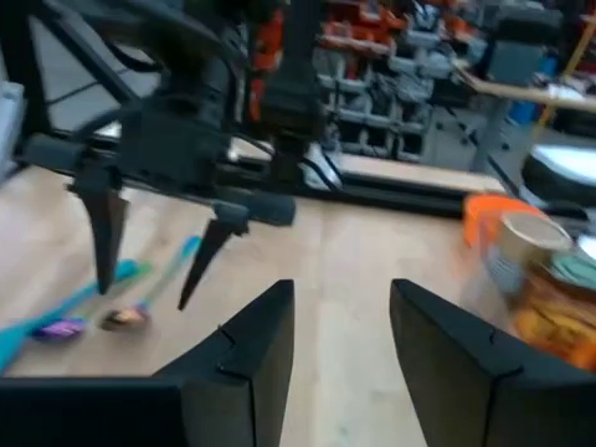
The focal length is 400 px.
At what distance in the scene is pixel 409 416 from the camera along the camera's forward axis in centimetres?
30.9

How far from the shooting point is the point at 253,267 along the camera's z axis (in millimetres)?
437

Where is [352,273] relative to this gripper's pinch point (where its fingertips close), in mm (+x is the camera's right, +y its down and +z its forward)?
(49, 37, 340)

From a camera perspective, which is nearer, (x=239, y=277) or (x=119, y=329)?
(x=119, y=329)

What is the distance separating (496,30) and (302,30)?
1.716 m

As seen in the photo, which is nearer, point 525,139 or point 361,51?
point 361,51

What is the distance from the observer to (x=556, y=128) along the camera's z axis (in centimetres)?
374.9

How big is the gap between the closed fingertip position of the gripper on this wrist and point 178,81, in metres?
0.205

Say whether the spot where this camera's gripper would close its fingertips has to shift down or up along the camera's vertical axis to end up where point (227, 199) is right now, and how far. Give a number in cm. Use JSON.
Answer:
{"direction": "up", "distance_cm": 3.6}

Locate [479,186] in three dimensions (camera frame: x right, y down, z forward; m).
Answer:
(0.305, -0.061, 0.670)

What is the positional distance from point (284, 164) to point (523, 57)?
1.776 meters

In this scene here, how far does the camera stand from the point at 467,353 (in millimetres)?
65

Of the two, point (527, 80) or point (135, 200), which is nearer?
point (135, 200)

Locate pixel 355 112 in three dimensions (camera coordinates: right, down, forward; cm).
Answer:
(29.7, -57.1, 207.4)

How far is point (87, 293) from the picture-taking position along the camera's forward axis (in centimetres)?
37.4

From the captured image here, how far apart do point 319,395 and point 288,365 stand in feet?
0.817

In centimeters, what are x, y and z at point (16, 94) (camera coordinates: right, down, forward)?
(-36.3, -16.6, 52.0)

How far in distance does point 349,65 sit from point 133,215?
1754mm

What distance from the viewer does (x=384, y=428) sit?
0.299 m

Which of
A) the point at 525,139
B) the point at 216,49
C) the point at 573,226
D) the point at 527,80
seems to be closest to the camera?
the point at 216,49

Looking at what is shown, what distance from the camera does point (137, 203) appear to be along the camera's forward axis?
1.688 ft

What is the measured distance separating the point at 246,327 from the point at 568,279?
0.290m

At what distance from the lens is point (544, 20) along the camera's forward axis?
5.726 feet

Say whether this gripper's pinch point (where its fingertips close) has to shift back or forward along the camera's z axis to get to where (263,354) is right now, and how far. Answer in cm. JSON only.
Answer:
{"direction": "back", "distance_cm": 4.3}

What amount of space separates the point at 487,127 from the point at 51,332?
2.477 metres

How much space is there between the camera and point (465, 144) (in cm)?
330.2

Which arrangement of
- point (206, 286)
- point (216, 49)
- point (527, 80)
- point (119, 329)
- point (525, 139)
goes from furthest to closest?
point (525, 139)
point (527, 80)
point (206, 286)
point (119, 329)
point (216, 49)
